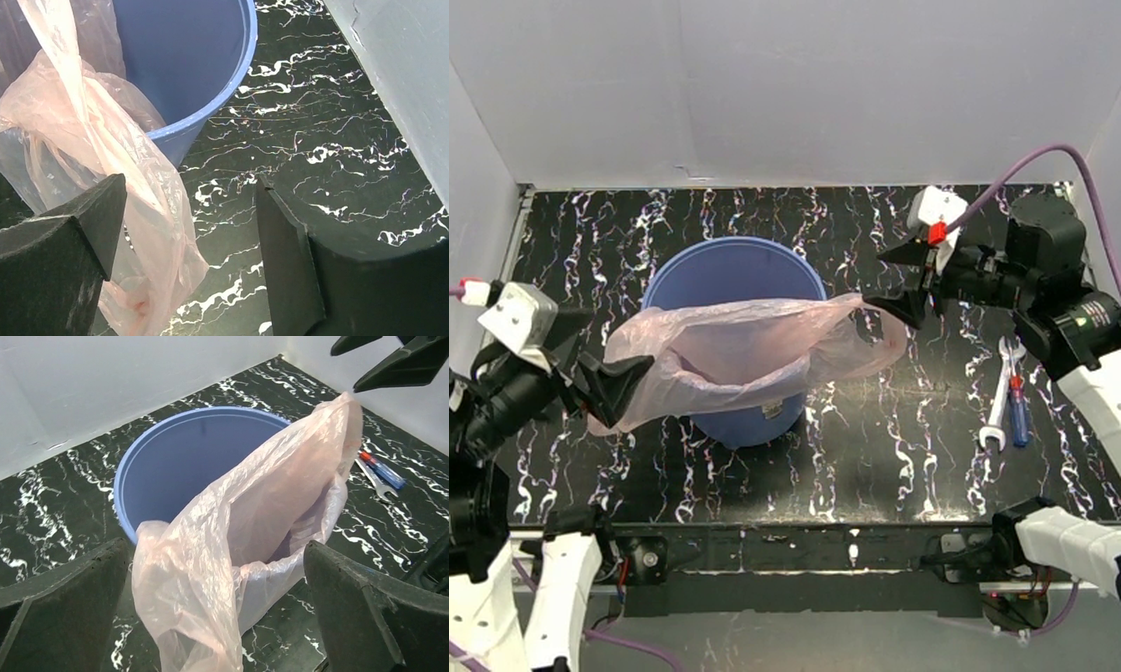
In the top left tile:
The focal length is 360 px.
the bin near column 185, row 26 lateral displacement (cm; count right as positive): -1.1
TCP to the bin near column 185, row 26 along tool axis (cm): 25.2
